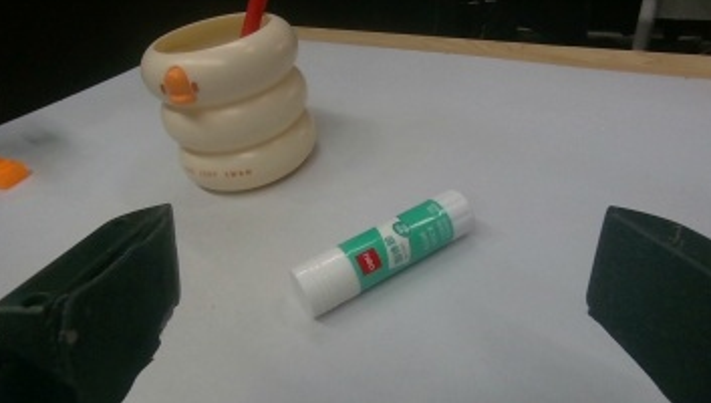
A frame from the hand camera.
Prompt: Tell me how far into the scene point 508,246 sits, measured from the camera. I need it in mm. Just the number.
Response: 228

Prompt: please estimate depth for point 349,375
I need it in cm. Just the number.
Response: 18.4

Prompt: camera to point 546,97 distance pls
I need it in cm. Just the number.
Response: 34.6

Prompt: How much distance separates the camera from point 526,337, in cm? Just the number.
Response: 18.7

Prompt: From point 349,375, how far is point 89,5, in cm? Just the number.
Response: 87.0

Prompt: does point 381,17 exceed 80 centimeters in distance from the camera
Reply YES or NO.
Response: YES

